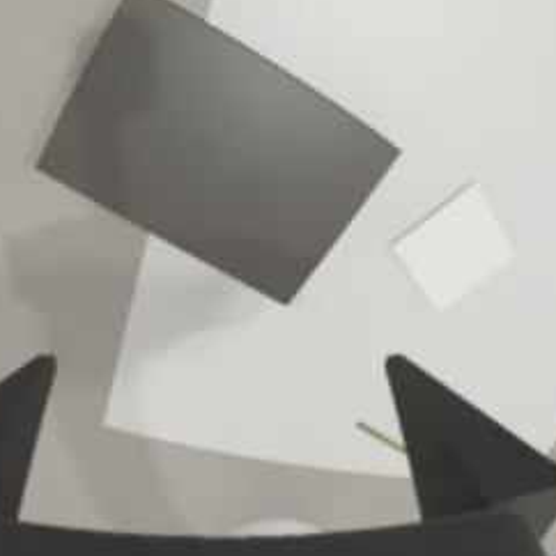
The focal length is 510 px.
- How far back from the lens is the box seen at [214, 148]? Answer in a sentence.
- Judging by eye, the box seen at [214, 148] is 19 centimeters from the camera.
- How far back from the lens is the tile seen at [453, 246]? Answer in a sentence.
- Judging by eye, the tile seen at [453, 246] is 26 centimeters from the camera.
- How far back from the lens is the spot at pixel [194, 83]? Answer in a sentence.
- Judging by eye, the spot at pixel [194, 83] is 18 centimeters from the camera.
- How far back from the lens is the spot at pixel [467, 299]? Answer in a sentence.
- Judging by eye, the spot at pixel [467, 299] is 28 centimeters from the camera.
